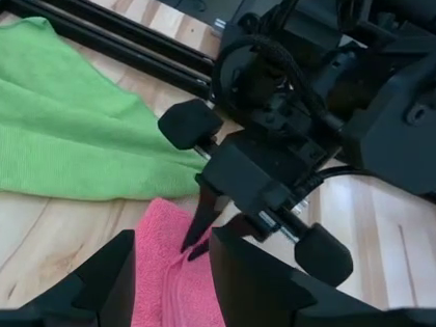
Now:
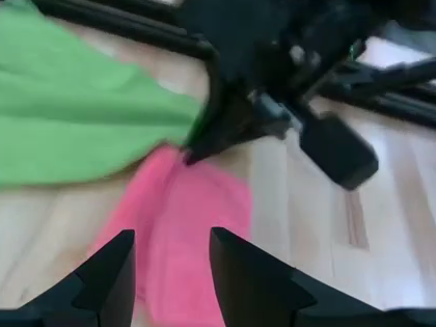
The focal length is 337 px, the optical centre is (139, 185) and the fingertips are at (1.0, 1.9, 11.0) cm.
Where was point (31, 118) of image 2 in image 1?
[36, 131]
